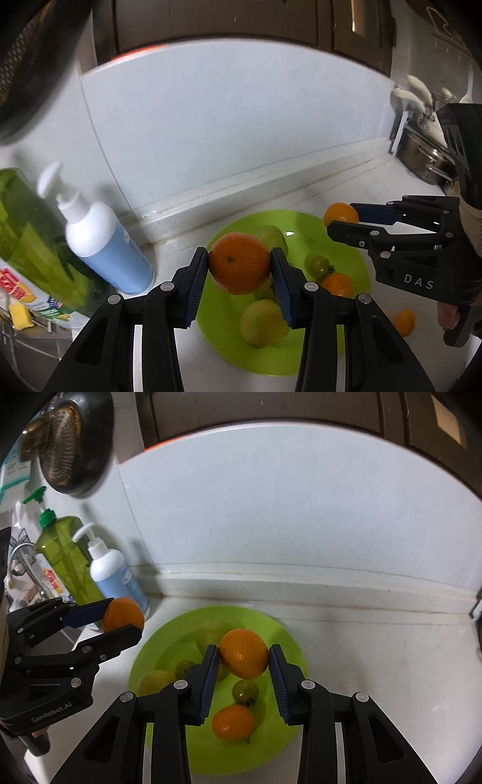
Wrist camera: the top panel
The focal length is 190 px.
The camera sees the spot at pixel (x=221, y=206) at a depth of 276 millimeters.
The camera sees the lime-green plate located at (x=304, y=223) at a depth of 255 millimeters.
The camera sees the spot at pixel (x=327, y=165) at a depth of 333 millimeters.
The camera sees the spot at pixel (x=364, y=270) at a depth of 189 millimeters.
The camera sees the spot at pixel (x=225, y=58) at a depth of 154 millimeters.
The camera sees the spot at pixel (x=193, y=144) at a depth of 208 millimeters.
